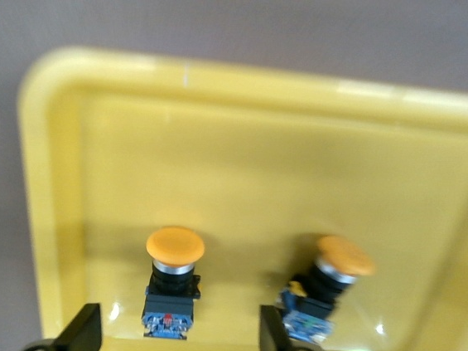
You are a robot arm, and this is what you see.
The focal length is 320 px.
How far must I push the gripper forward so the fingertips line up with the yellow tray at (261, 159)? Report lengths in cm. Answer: 6
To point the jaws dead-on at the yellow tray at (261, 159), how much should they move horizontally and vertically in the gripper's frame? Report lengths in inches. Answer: right 2, up 3
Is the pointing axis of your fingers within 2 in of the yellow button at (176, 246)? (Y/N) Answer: Y
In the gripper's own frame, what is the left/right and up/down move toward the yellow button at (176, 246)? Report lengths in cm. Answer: left 1, up 2
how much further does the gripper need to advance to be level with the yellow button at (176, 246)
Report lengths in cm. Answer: 6
